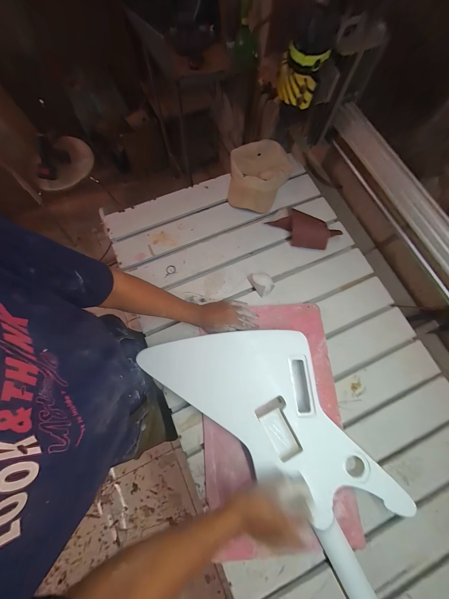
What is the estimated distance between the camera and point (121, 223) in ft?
2.23

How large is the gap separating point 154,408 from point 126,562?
0.31m

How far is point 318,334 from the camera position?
57.5cm

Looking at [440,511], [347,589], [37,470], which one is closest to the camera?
[37,470]

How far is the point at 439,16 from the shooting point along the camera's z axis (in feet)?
1.59

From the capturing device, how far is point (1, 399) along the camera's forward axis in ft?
0.66

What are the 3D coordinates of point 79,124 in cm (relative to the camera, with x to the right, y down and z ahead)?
(-87.7, -105.6, 129.4)

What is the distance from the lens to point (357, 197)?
0.76 m

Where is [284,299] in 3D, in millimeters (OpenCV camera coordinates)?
(175, 1, 626)

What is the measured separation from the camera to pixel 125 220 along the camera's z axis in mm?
684

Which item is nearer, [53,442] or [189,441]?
[53,442]

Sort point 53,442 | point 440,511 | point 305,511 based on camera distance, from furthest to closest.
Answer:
1. point 440,511
2. point 305,511
3. point 53,442

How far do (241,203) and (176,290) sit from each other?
0.35 m

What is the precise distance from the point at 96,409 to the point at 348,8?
2.598 ft

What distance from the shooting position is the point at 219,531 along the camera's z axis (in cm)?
34.2

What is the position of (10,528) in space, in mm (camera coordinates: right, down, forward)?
(-194, 207, 194)

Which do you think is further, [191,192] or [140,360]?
[191,192]

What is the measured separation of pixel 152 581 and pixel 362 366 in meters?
0.58

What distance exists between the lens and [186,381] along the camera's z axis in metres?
0.52

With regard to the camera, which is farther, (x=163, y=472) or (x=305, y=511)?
(x=163, y=472)

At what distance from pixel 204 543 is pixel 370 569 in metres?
0.41

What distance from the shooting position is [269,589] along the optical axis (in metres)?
0.44

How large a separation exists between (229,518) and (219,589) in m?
1.22
